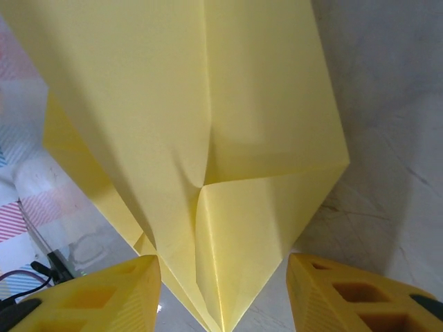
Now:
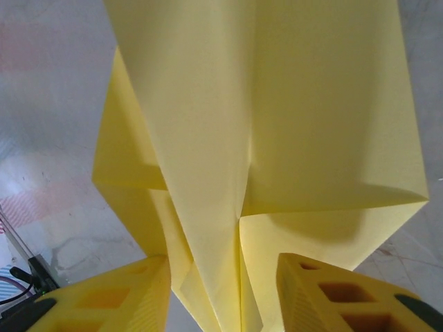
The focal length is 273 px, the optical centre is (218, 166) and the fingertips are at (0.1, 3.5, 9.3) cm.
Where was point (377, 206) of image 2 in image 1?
[312, 169]
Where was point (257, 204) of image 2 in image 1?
[219, 171]
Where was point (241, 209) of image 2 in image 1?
[204, 178]
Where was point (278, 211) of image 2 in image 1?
[236, 178]
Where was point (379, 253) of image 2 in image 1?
[327, 210]
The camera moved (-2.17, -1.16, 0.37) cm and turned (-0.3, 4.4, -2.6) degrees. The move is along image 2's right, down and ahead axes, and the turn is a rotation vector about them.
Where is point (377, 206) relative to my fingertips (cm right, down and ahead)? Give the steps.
In image 1: (312, 169)
Lens distortion: small
Corrected for the turn = (312, 169) rotated by (0.3, -4.4, 2.6) degrees = (289, 171)
Parallax in x = 289 - 377 = -88 px
Pixels from centre = 289 - 218 = 71 px
Depth = (focal length * move right - pixels from centre * move ahead) / parallax = (273 * (-2.17) - 71 * 0.37) / (-88) = (-592.41 - 26.27) / (-88) = -618.68 / (-88) = 7.0 cm
Right of the camera = (x - centre x) * depth / focal length = (377 - 218) * 7.0 / 273 = 4.1 cm
Down from the camera = (y - centre y) * depth / focal length = (206 - 166) * 7.0 / 273 = 1.0 cm
From the fingertips = (right, down, depth) - fingertips = (4.1, 1.0, 7.0) - (0.1, 3.5, 9.3) = (4.0, -2.5, -2.3) cm
If I closed now, would that point be between the fingertips? no
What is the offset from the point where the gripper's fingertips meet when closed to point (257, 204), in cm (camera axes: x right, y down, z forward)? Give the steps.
In image 1: (219, 171)
Lens distortion: small
Corrected for the turn = (219, 171) rotated by (0.3, -4.4, 2.6) degrees = (198, 169)
Parallax in x = 198 - 257 = -59 px
Pixels from centre = 198 - 218 = -20 px
Depth = (focal length * move right - pixels from centre * move ahead) / parallax = (273 * (-2.17) - (-20) * 0.37) / (-59) = (-592.41 - (-7.4)) / (-59) = -585.01 / (-59) = 9.9 cm
Right of the camera = (x - centre x) * depth / focal length = (257 - 218) * 9.9 / 273 = 1.4 cm
Down from the camera = (y - centre y) * depth / focal length = (204 - 166) * 9.9 / 273 = 1.4 cm
From the fingertips = (right, down, depth) - fingertips = (1.4, 1.4, 9.9) - (0.1, 3.5, 9.3) = (1.3, -2.1, 0.6) cm
If I closed now, would that point be between the fingertips? no
